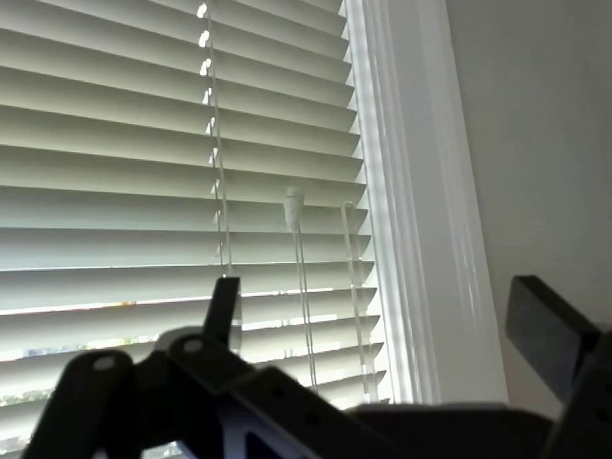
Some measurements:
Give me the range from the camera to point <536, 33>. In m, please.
0.621
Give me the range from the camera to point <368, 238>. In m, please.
0.382
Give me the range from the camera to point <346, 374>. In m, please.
0.352
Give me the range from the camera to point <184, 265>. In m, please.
0.292
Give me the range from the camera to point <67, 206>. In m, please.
0.253
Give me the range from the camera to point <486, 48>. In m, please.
0.550
